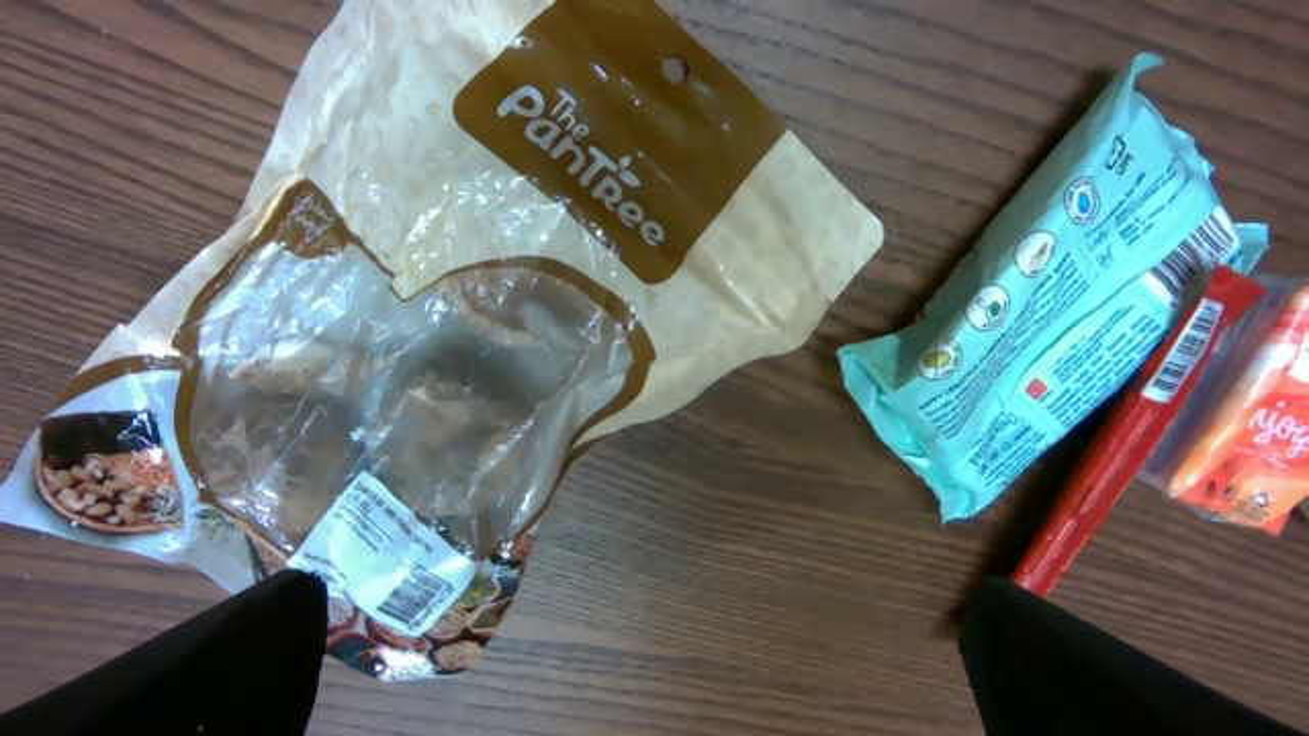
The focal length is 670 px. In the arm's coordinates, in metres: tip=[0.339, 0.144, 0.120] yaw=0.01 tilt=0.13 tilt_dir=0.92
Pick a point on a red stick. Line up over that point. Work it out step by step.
Red stick: pixel (1136, 442)
Where the gripper would land: (622, 370)
Offset right in the image ≈ 0.163 m
Offset up in the image ≈ -0.026 m
Image right, in the arm's axes = (cos(yaw), sin(yaw)) = (cos(0.01), sin(0.01)) = (1.000, 0.010)
Image up, in the arm's axes = (-sin(yaw), cos(yaw)) = (-0.010, 1.000)
Move = offset right · image right + offset up · image up = 0.163 · (1.000, 0.010) + (-0.026) · (-0.010, 1.000) = (0.163, -0.024) m
Target = tip + move = (0.339, 0.144) + (0.163, -0.024) = (0.502, 0.120) m
Distance to move = √(0.163² + (-0.024)²) = 0.165 m
Already lined up (within 0.02 m)? 0.165 ≥ 0.02, so no
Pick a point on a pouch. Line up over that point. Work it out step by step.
Pouch: pixel (471, 307)
Where the gripper would land: (622, 370)
Offset right in the image ≈ -0.042 m
Offset up in the image ≈ 0.018 m
Image right, in the arm's axes = (cos(yaw), sin(yaw)) = (cos(0.01), sin(0.01)) = (1.000, 0.010)
Image up, in the arm's axes = (-sin(yaw), cos(yaw)) = (-0.010, 1.000)
Move = offset right · image right + offset up · image up = -0.042 · (1.000, 0.010) + 0.018 · (-0.010, 1.000) = (-0.042, 0.018) m
Target = tip + move = (0.339, 0.144) + (-0.042, 0.018) = (0.297, 0.162) m
Distance to move = √((-0.042)² + 0.018²) = 0.046 m
Already lined up (within 0.02 m)? 0.046 ≥ 0.02, so no
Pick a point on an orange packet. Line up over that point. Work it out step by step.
Orange packet: pixel (1258, 418)
Where the gripper would land: (622, 370)
Offset right in the image ≈ 0.197 m
Offset up in the image ≈ -0.016 m
Image right, in the arm's axes = (cos(yaw), sin(yaw)) = (cos(0.01), sin(0.01)) = (1.000, 0.010)
Image up, in the arm's axes = (-sin(yaw), cos(yaw)) = (-0.010, 1.000)
Move = offset right · image right + offset up · image up = 0.197 · (1.000, 0.010) + (-0.016) · (-0.010, 1.000) = (0.197, -0.014) m
Target = tip + move = (0.339, 0.144) + (0.197, -0.014) = (0.536, 0.130) m
Distance to move = √(0.197² + (-0.014)²) = 0.197 m
Already lined up (within 0.02 m)? 0.197 ≥ 0.02, so no
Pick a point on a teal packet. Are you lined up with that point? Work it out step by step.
Teal packet: pixel (1044, 326)
Where the gripper would land: (622, 370)
Offset right in the image ≈ 0.124 m
Offset up in the image ≈ 0.013 m
Image right, in the arm's axes = (cos(yaw), sin(yaw)) = (cos(0.01), sin(0.01)) = (1.000, 0.010)
Image up, in the arm's axes = (-sin(yaw), cos(yaw)) = (-0.010, 1.000)
Move = offset right · image right + offset up · image up = 0.124 · (1.000, 0.010) + 0.013 · (-0.010, 1.000) = (0.124, 0.014) m
Target = tip + move = (0.339, 0.144) + (0.124, 0.014) = (0.463, 0.158) m
Distance to move = √(0.124² + 0.014²) = 0.125 m
Lined up (within 0.02 m)? 0.125 ≥ 0.02, so no
